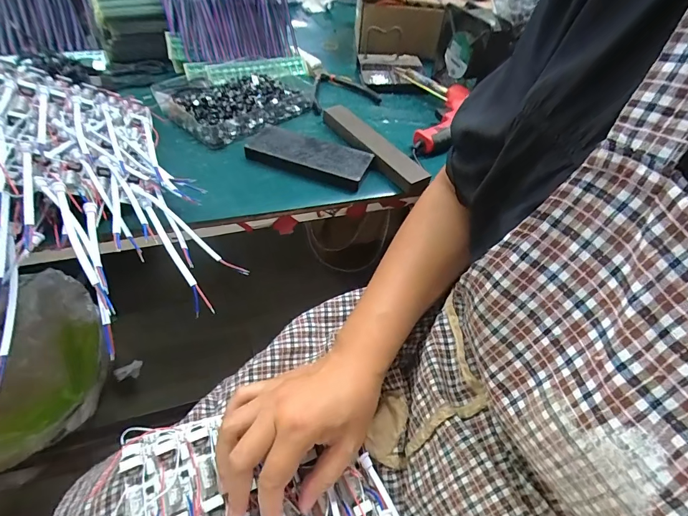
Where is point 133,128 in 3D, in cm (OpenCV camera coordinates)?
(-24.7, -15.3, 43.4)

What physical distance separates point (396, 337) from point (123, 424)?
29.58 inches

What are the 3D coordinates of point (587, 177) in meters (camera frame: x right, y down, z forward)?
(0.118, -0.039, 0.179)

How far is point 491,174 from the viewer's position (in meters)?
0.25

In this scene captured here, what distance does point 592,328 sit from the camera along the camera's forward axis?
179 mm

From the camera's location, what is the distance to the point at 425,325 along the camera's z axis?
14.39 inches

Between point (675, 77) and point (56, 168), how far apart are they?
0.46m

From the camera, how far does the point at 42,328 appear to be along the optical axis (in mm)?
673

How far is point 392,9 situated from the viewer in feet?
1.94

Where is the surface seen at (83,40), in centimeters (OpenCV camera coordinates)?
(-43.9, -36.8, 62.4)

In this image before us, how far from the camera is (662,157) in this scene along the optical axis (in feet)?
0.52

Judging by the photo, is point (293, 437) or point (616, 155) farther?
point (293, 437)

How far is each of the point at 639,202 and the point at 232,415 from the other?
0.29 m

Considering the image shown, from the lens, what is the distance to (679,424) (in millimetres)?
150

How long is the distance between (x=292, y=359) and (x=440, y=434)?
17.3 centimetres

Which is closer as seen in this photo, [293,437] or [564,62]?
[564,62]

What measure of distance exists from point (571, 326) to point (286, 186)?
32.3cm

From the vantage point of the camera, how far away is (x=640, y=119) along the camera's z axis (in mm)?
165

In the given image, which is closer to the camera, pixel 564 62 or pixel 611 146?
pixel 611 146

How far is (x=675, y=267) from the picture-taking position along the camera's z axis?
0.16 metres

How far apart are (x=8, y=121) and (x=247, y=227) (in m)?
0.24

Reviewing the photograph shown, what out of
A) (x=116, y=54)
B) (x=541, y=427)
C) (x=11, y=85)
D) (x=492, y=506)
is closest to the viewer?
(x=541, y=427)

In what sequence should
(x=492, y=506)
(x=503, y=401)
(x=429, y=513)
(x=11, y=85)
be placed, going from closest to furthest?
(x=503, y=401), (x=492, y=506), (x=429, y=513), (x=11, y=85)
